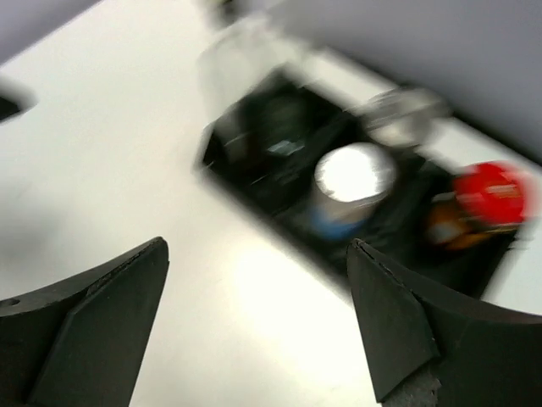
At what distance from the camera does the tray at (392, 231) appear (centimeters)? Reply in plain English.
From the lens, the tray at (392, 231) is about 36.3 cm away.
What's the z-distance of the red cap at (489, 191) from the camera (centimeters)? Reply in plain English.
The distance from the camera to the red cap at (489, 191) is 30.2 cm.
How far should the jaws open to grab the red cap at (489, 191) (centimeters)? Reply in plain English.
Width-wise, the red cap at (489, 191) comes in at 5.9 cm.
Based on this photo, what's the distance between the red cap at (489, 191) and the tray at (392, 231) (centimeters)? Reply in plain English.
The 3D distance between the red cap at (489, 191) and the tray at (392, 231) comes to 10.0 cm.
